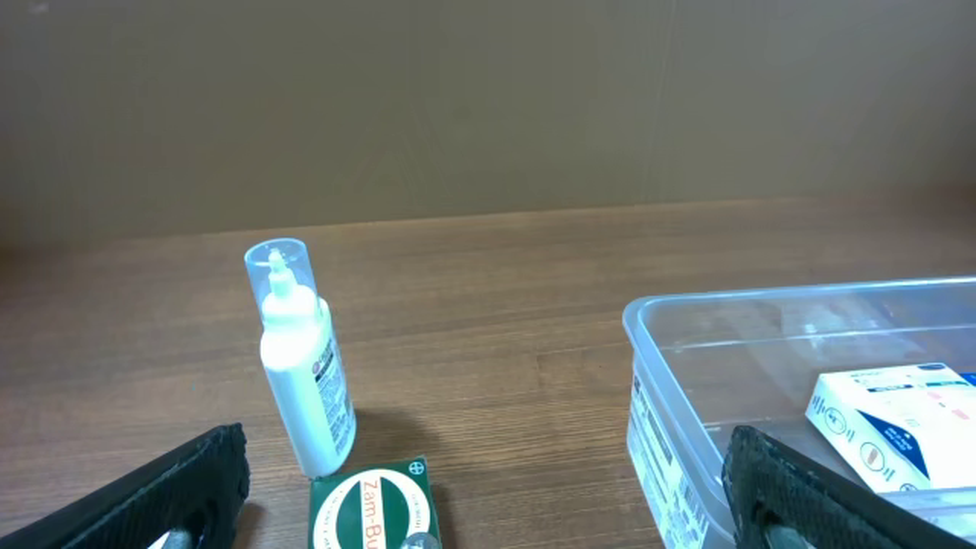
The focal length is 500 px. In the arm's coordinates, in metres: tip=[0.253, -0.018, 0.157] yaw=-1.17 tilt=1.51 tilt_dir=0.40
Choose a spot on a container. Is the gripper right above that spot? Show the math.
Container: pixel (737, 349)
Going straight down, the gripper lands: below the image
Offset right in the image ≈ 0.145 m
Offset up in the image ≈ 0.165 m
Image right, in the arm's axes = (cos(yaw), sin(yaw)) = (cos(-1.17), sin(-1.17)) = (0.390, -0.921)
Image up, in the arm's axes = (-sin(yaw), cos(yaw)) = (0.921, 0.390)
Move = offset right × image right + offset up × image up = 0.145 × (0.390, -0.921) + 0.165 × (0.921, 0.390) = (0.209, -0.069) m
Goal = tip + move = (0.253, -0.018) + (0.209, -0.069) = (0.462, -0.087) m
Length of the move = √(0.209² + (-0.069)²) = 0.220 m
Lined up (within 0.02 m)? 0.220 ≥ 0.02, so no
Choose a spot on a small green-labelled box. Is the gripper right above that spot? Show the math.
Small green-labelled box: pixel (374, 513)
Going straight down, the gripper lands: below the image
Offset right in the image ≈ -0.059 m
Offset up in the image ≈ 0.086 m
Image right, in the arm's axes = (cos(yaw), sin(yaw)) = (cos(-1.17), sin(-1.17)) = (0.390, -0.921)
Image up, in the arm's axes = (-sin(yaw), cos(yaw)) = (0.921, 0.390)
Move = offset right × image right + offset up × image up = -0.059 × (0.390, -0.921) + 0.086 × (0.921, 0.390) = (0.056, 0.088) m
Goal = tip + move = (0.253, -0.018) + (0.056, 0.088) = (0.309, 0.070) m
Length of the move = √(0.056² + 0.088²) = 0.104 m
Lined up (within 0.02 m)? 0.104 ≥ 0.02, so no
